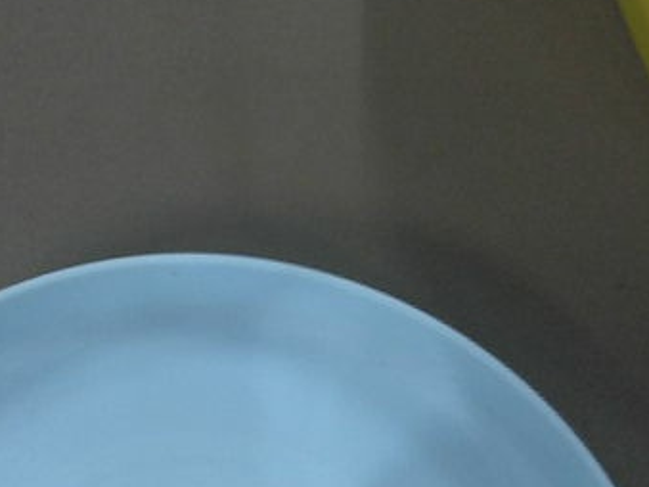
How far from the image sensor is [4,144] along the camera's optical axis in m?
0.180

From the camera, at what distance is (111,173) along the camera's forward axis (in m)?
0.181

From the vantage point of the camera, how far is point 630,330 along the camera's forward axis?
0.187 m

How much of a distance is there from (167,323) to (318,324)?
30mm

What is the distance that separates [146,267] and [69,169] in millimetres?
36

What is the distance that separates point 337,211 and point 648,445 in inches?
3.10

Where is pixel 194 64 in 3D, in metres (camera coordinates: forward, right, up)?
(0.182, -0.027, 0.037)

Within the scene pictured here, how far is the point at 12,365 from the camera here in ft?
0.561

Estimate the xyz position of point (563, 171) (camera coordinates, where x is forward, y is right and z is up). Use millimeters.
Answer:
(186, 48, 14)

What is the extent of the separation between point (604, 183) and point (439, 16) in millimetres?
47

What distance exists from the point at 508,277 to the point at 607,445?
4.0 cm

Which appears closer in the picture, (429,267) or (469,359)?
(469,359)

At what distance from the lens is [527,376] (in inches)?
7.28

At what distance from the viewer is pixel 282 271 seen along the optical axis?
0.159m

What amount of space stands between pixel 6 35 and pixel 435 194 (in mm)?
94

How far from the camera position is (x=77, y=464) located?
0.176 metres

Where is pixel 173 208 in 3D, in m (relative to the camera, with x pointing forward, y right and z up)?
(0.181, -0.031, 0.007)

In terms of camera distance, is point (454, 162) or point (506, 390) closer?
point (506, 390)

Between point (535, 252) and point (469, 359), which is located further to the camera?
point (535, 252)

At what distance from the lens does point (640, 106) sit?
188mm

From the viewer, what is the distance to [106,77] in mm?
181
